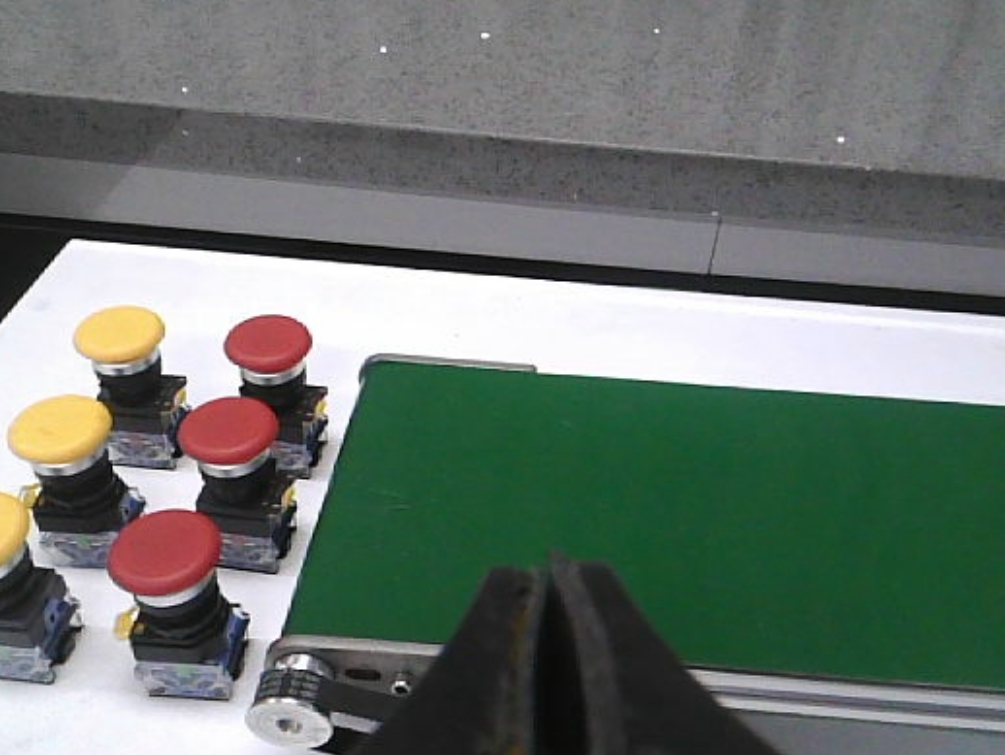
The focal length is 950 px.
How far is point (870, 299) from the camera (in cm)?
60.9
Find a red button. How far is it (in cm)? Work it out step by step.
Position in the image: (165, 550)
Edges: (109, 554), (218, 554)
Span in the image = 218 − 109 = 109 px
Actual span ≈ 3.7 cm
Depth = focal length × actual span ÷ span in the image = 950 × 3.7 ÷ 109 = 32.2 cm
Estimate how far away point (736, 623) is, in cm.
33.1
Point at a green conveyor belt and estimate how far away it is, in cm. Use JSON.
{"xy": [804, 534], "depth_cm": 36.5}
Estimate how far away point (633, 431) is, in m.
0.40
